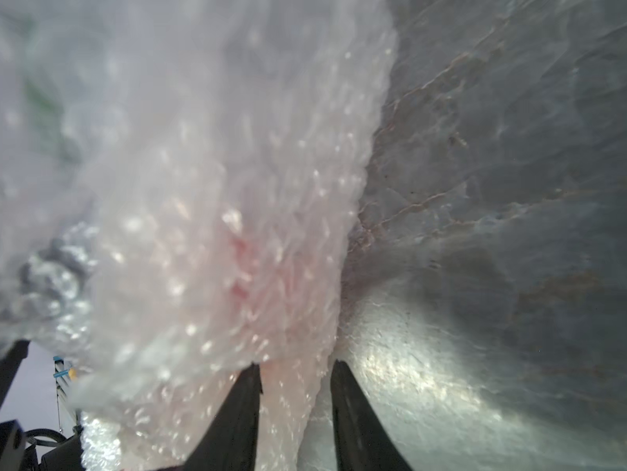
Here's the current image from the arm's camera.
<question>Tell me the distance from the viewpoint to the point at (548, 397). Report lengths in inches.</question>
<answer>Approx. 3.9 inches.</answer>
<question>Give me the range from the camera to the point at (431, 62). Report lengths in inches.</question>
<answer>Approx. 4.3 inches.</answer>
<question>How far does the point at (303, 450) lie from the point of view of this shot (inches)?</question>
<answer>Approx. 6.4 inches.</answer>
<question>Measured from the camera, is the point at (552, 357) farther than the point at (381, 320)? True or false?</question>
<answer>False.</answer>
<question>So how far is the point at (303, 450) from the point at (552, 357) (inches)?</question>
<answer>Approx. 5.3 inches.</answer>
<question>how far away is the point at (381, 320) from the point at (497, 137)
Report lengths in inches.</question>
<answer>Approx. 3.3 inches.</answer>
